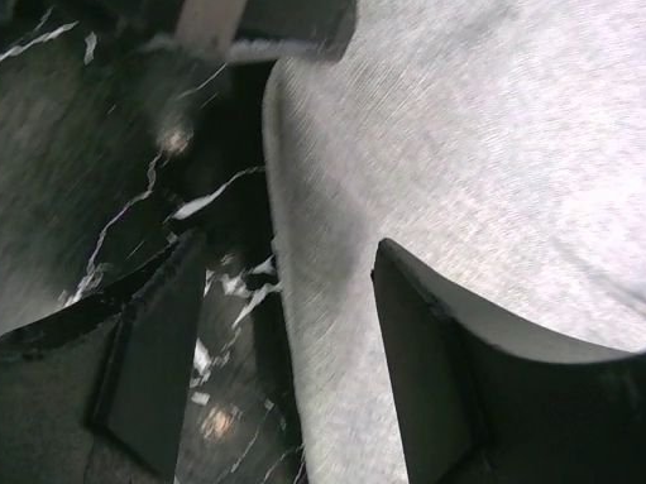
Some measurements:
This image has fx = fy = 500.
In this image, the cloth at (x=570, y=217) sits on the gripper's right.
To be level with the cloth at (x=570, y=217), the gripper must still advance 0.05 meters.
